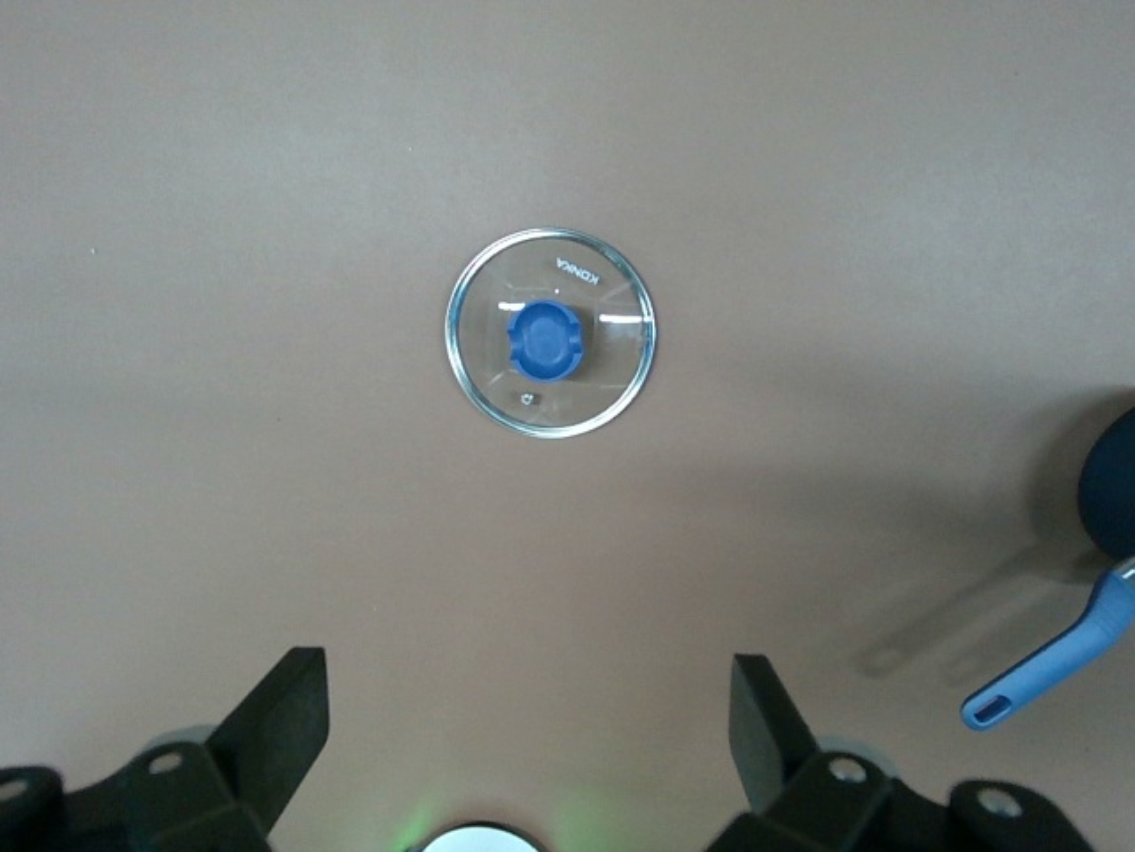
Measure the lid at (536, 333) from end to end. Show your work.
Real span ≈ 17.3 cm
Endpoints: (446, 333), (655, 333)
Span in the image = 655 - 446 = 209 px
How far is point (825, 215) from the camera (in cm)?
53.7
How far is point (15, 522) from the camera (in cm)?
64.0
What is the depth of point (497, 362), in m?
0.579
